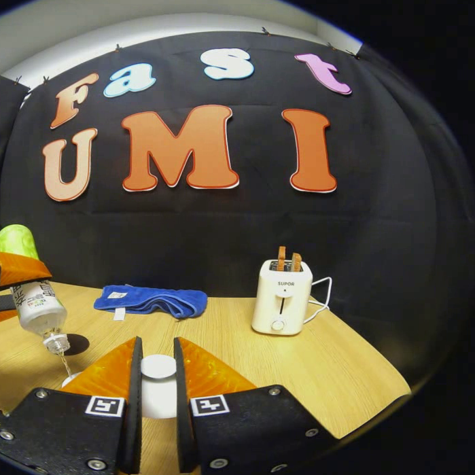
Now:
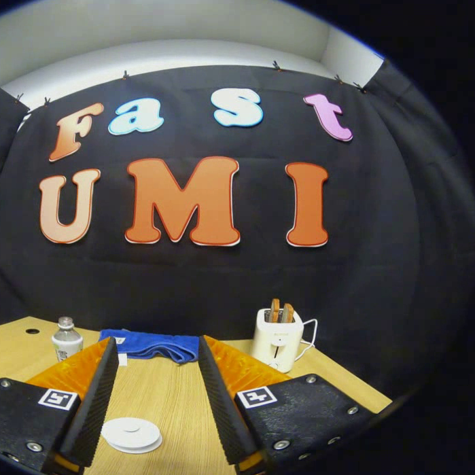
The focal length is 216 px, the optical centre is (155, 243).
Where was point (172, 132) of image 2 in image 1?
[164, 89]
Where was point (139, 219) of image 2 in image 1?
[135, 167]
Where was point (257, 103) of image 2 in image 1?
[247, 59]
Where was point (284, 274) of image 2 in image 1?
[291, 221]
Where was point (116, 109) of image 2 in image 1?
[110, 76]
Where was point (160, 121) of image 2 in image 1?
[152, 81]
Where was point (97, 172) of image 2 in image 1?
[94, 131]
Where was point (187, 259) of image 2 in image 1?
[186, 205]
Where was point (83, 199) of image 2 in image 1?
[82, 157]
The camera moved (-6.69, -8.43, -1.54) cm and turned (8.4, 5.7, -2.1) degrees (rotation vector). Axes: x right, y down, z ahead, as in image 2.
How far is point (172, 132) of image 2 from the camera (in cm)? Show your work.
Same point in image 1: (164, 89)
Lens distortion: too large to triangulate
Estimated depth ~ 68.7 cm
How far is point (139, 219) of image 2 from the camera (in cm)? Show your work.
Same point in image 1: (135, 167)
Lens distortion: too large to triangulate
Estimated depth ~ 68.2 cm
